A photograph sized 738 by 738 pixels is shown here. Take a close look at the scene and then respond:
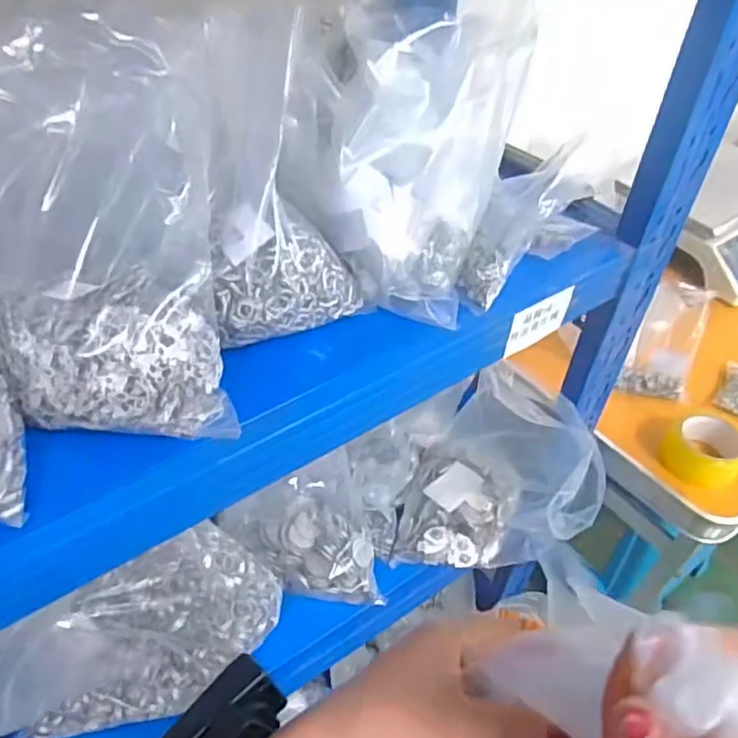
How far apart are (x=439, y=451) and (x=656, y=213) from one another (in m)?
0.47

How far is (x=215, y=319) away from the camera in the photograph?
473mm

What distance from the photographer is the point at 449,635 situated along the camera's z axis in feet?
0.98

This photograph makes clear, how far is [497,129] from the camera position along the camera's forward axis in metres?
0.55

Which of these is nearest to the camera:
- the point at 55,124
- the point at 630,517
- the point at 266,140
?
the point at 55,124

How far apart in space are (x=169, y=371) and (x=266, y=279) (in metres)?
0.10

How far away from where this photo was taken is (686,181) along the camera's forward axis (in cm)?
60.7

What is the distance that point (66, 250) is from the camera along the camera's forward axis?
0.42 m

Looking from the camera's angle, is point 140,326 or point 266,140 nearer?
point 140,326

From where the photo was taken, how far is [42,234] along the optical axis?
1.375 feet

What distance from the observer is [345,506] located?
84.8cm

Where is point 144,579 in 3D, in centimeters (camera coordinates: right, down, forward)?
(-27.1, 25.3, 72.9)

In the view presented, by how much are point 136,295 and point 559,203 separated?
1.170 ft

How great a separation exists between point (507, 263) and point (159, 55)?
31.8 cm

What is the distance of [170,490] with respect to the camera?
497mm

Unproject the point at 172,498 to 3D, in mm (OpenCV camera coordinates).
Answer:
(-160, 106, 497)

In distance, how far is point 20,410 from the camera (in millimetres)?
443

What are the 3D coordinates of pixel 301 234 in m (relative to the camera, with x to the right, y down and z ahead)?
(-0.054, -0.106, 0.516)

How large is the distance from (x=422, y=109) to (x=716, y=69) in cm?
23.2

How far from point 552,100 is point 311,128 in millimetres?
663

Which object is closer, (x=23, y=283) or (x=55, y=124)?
(x=55, y=124)

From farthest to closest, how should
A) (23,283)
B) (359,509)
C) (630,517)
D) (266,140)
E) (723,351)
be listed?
(723,351)
(630,517)
(359,509)
(266,140)
(23,283)

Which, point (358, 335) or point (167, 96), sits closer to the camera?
point (167, 96)
